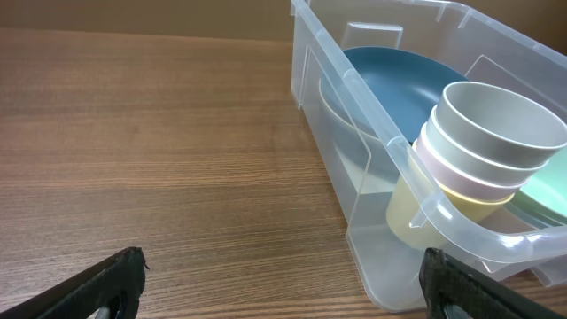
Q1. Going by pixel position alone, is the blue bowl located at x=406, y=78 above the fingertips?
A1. Yes.

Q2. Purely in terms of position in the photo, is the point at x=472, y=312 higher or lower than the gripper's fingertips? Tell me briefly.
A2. The point at x=472, y=312 is lower in the photo.

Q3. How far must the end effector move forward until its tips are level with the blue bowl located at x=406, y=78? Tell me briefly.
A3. 34.4 cm from the fingertips.

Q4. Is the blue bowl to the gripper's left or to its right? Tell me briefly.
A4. right

